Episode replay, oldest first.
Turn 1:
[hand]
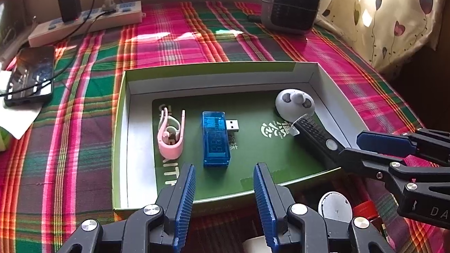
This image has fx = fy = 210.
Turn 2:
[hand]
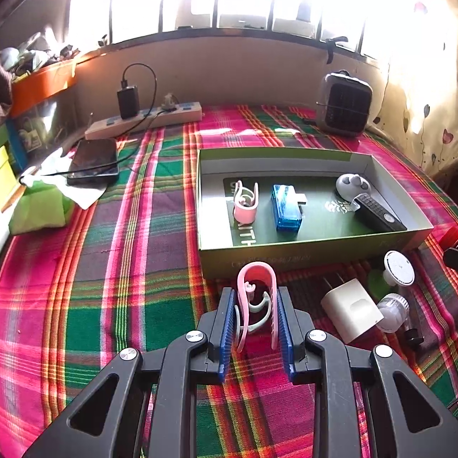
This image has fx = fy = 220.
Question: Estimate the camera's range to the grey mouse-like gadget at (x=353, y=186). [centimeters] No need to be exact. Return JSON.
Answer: {"answer_cm": 24}

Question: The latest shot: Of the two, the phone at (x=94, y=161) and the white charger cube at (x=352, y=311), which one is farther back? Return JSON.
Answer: {"answer": "phone"}

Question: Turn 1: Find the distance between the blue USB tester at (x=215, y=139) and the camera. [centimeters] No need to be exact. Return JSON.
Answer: {"answer_cm": 18}

